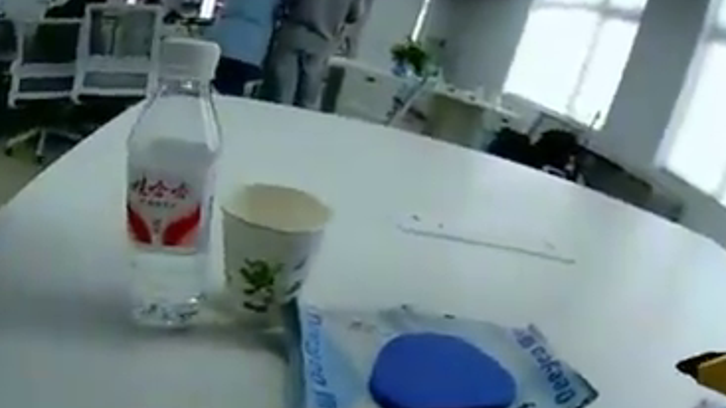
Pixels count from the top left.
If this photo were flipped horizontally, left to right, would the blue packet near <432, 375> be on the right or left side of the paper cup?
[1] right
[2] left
2
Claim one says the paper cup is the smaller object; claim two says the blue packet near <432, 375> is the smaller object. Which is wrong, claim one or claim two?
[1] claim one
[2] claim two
2
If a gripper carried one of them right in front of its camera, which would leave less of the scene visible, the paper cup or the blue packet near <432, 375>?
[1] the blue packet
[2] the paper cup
1
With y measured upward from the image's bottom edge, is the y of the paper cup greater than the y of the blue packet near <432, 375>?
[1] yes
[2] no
1
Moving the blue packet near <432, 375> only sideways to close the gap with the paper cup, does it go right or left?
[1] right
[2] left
2
